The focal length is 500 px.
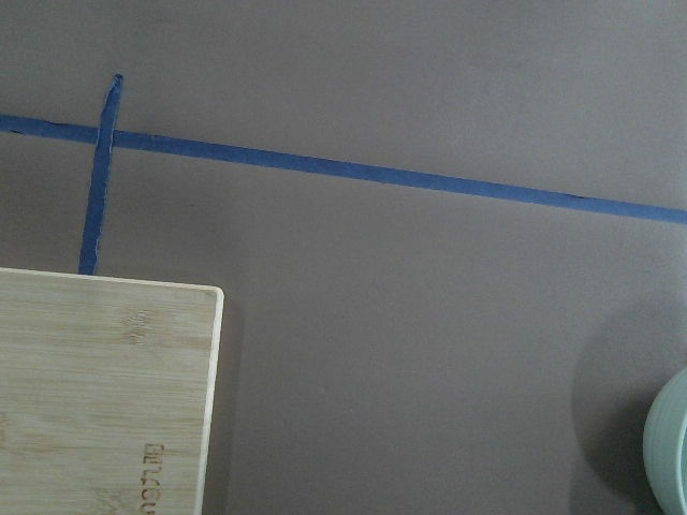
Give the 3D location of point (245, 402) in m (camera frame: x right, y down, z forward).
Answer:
(-0.057, 0.083, 0.290)

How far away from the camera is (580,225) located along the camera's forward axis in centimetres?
34.0

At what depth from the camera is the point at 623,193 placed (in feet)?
1.143

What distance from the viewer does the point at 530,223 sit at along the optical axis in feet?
1.094

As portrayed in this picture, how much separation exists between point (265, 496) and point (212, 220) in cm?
16.3

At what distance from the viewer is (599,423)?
32.9 centimetres

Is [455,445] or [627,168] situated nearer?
[455,445]

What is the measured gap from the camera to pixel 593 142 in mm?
348

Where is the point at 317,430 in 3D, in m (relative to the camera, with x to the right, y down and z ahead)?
(-0.016, 0.101, 0.296)

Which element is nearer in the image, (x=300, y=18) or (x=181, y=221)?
(x=181, y=221)

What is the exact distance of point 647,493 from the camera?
0.330 metres

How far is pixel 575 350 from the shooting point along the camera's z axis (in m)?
0.331

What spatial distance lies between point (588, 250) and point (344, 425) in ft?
0.660

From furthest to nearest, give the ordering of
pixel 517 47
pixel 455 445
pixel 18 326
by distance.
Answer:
pixel 517 47 → pixel 455 445 → pixel 18 326

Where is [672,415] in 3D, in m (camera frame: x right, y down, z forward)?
(0.190, 0.090, 0.288)

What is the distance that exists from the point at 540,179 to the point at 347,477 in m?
0.229

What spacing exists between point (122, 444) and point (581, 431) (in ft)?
0.919

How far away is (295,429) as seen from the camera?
0.963ft

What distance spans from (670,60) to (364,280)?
28.5 centimetres

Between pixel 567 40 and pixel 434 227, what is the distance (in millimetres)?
171

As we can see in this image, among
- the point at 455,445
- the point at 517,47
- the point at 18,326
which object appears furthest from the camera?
the point at 517,47

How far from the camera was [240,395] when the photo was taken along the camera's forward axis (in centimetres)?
29.0

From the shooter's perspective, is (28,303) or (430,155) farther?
(430,155)
